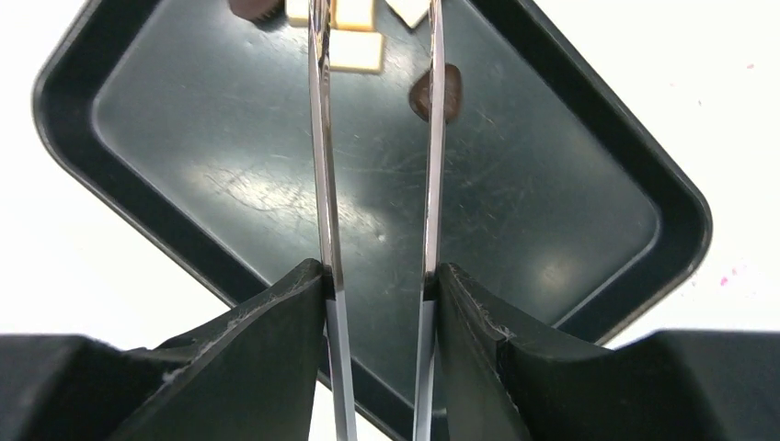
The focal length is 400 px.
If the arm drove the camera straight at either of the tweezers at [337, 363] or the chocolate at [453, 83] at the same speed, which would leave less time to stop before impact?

The tweezers.

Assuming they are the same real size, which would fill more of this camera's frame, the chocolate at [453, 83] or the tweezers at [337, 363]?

The tweezers.

